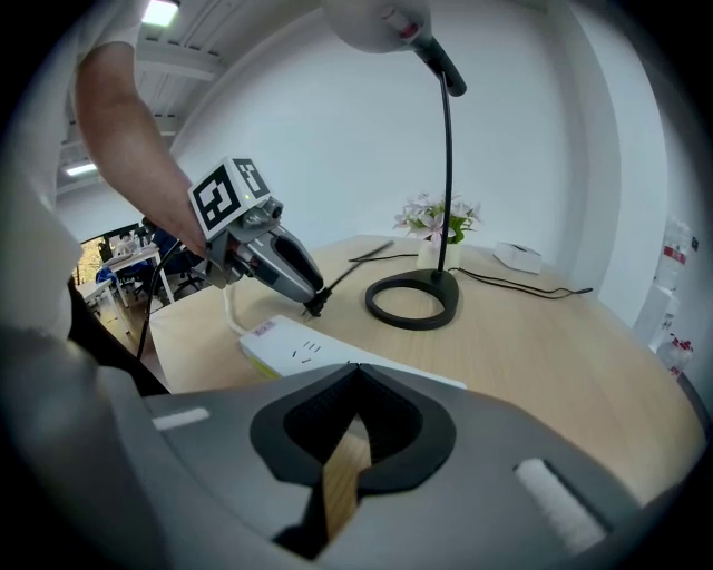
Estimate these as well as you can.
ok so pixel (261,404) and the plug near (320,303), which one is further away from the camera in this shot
The plug near (320,303)
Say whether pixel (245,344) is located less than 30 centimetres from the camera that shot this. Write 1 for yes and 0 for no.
1
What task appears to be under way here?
Someone seems to be using a gripper to plug a black cord into an outlet.
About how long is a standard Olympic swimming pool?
It is 50 metres long.
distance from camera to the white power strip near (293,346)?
13.6 centimetres
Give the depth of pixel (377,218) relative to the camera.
85.2 centimetres
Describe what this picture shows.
A person's arm with a hand-held gripper reaches over a light wooden table holding a white power strip, a desk lamp and a pot of flowers, with another gripper in the foreground.
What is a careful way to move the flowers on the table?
Hold the pot, not the petals.
